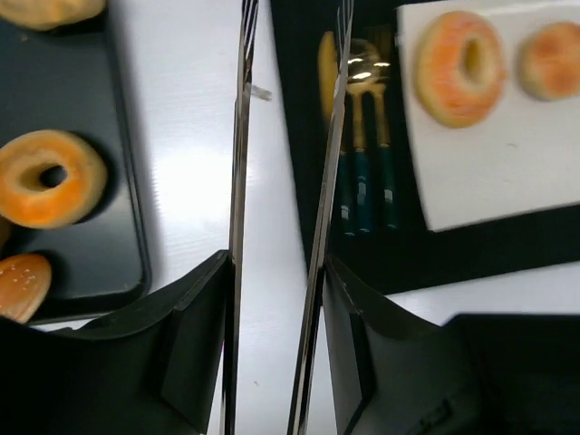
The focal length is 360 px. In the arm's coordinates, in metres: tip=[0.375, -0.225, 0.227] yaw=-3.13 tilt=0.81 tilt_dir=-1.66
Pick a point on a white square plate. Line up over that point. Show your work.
White square plate: pixel (510, 165)
Going straight down, the gripper lands at: (263, 220)
Error right in the image ≈ 0.247 m
Error up in the image ≈ 0.056 m
Image right, in the arm's axes = (cos(yaw), sin(yaw)) = (cos(-3.13), sin(-3.13)) = (-1.000, -0.012)
Image up, in the arm's axes = (-sin(yaw), cos(yaw)) = (0.012, -1.000)
Move = error right × image right + error up × image up = 0.247 × (-1.000, -0.012) + 0.056 × (0.012, -1.000) = (-0.246, -0.059) m
Goal = tip + move = (0.375, -0.225) + (-0.246, -0.059) = (0.129, -0.284) m
Length of the move = √((-0.246)² + (-0.059)²) = 0.253 m
Lined up already (within 0.02 m)? 0.253 ≥ 0.02, so no
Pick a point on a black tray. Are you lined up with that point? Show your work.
Black tray: pixel (59, 81)
Going straight down, the gripper lands at: (263, 220)
Error right in the image ≈ -0.189 m
Error up in the image ≈ 0.130 m
Image right, in the arm's axes = (cos(yaw), sin(yaw)) = (cos(-3.13), sin(-3.13)) = (-1.000, -0.012)
Image up, in the arm's axes = (-sin(yaw), cos(yaw)) = (0.012, -1.000)
Move = error right × image right + error up × image up = -0.189 × (-1.000, -0.012) + 0.130 × (0.012, -1.000) = (0.191, -0.128) m
Goal = tip + move = (0.375, -0.225) + (0.191, -0.128) = (0.566, -0.353) m
Length of the move = √(0.191² + (-0.128)²) = 0.230 m
Lined up (within 0.02 m)? 0.230 ≥ 0.02, so no
